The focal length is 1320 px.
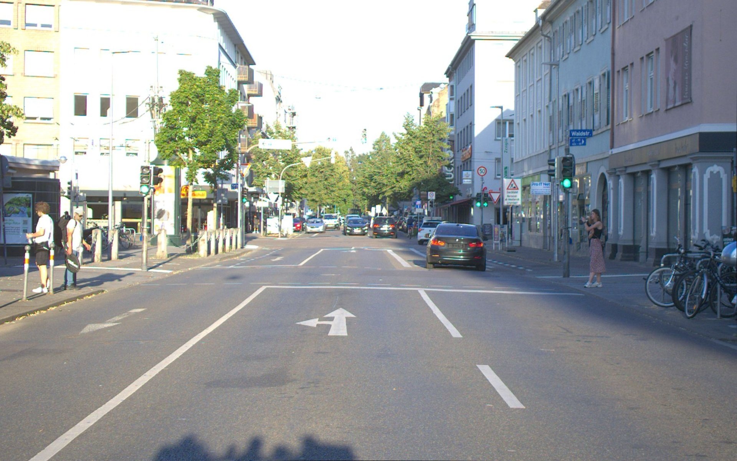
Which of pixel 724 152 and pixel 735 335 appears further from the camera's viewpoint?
pixel 724 152

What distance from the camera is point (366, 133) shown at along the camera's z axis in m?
72.9

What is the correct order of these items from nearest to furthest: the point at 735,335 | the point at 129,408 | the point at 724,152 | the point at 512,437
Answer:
1. the point at 512,437
2. the point at 129,408
3. the point at 735,335
4. the point at 724,152

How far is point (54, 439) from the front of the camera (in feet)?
28.7

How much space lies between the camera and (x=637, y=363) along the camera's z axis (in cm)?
1350

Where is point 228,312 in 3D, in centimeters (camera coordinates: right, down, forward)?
(-207, 130, 1984)

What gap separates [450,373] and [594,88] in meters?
43.2

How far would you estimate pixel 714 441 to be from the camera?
9045 mm

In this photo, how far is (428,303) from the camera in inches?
849

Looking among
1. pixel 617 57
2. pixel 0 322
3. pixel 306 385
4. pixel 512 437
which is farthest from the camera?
pixel 617 57

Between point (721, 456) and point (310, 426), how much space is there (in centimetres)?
278

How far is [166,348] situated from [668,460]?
25.0 feet

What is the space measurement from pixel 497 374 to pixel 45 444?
5027mm

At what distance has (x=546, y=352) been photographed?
14317mm

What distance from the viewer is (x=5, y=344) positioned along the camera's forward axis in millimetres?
15575

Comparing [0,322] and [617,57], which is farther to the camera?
[617,57]

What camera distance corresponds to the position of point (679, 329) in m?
17.8

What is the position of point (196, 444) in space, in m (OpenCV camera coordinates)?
(-1.11, 1.41, 8.56)

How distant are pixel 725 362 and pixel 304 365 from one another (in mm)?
4373

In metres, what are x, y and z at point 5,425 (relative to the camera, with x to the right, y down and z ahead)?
(-2.59, 1.42, 9.45)

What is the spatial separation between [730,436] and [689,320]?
997cm

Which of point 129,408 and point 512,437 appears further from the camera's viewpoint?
point 129,408

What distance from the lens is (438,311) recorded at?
66.0 feet
